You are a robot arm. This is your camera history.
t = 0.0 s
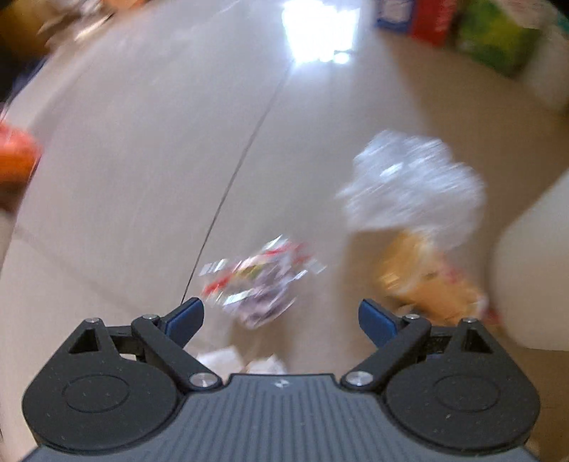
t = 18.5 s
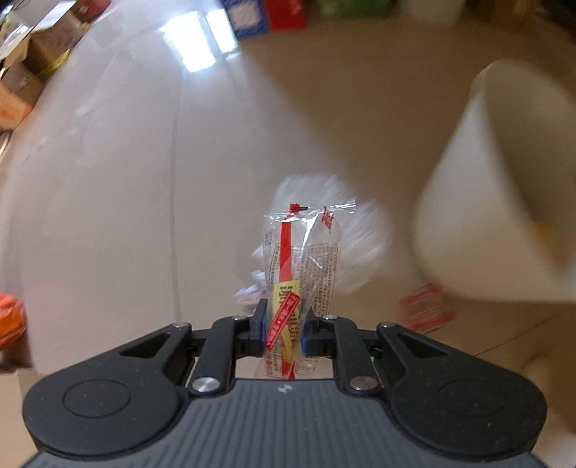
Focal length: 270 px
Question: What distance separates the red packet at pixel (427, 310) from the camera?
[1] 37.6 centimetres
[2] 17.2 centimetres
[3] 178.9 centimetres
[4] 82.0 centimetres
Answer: [1] 37.6 centimetres

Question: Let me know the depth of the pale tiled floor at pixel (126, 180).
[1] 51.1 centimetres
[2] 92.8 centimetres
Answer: [1] 51.1 centimetres

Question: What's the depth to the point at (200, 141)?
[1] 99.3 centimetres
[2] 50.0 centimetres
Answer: [2] 50.0 centimetres

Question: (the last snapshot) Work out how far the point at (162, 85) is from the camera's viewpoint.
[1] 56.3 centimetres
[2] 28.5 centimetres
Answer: [1] 56.3 centimetres

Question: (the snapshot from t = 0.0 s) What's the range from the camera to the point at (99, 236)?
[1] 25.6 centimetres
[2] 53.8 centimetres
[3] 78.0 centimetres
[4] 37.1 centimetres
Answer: [4] 37.1 centimetres

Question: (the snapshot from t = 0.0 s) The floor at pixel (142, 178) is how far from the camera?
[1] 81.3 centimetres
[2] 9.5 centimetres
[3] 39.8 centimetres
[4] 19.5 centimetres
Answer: [3] 39.8 centimetres

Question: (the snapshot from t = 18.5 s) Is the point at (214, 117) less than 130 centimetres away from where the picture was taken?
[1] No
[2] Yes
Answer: [2] Yes

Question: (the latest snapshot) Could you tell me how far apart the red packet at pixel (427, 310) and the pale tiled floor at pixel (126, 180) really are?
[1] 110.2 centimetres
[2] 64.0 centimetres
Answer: [2] 64.0 centimetres

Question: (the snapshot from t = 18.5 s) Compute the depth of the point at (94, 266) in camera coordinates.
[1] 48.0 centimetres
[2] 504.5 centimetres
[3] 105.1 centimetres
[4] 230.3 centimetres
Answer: [1] 48.0 centimetres

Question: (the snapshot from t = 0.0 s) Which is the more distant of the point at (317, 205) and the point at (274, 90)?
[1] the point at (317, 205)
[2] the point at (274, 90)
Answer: [2] the point at (274, 90)

